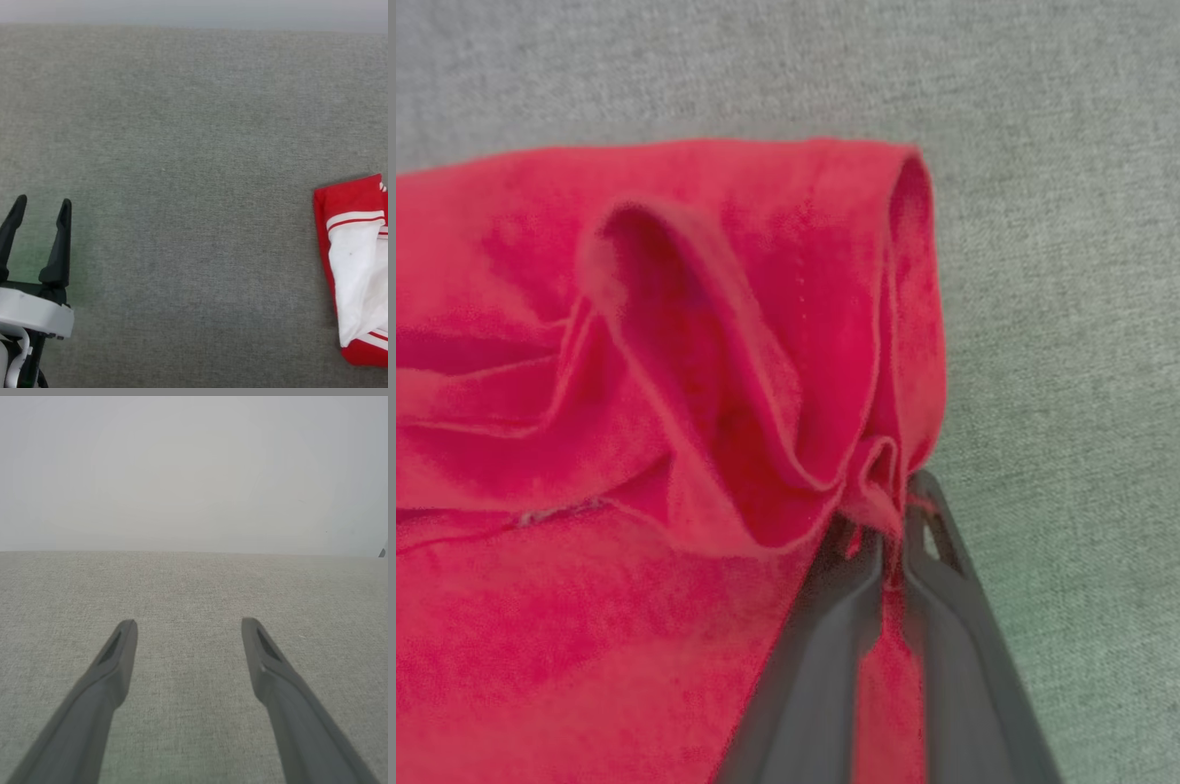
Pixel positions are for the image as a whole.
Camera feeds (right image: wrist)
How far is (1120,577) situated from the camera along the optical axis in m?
0.139

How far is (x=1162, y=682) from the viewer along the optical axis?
13.9 centimetres

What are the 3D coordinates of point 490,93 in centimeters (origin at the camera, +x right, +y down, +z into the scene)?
(-6.9, -7.0, 14.3)

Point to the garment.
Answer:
(441,433)

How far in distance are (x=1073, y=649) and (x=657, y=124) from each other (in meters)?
0.169

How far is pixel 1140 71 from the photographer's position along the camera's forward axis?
13.2 centimetres

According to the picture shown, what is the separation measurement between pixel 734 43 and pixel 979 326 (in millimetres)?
90

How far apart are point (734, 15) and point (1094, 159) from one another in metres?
0.096

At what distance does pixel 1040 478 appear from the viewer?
0.139 meters

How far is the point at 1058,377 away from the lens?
13.8 centimetres

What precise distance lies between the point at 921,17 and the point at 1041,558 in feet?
0.461

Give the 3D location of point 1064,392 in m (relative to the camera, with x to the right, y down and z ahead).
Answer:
(0.071, 0.000, 0.138)

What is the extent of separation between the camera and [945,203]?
134 mm

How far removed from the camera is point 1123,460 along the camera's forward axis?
13.7cm

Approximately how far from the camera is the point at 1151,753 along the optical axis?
140 mm
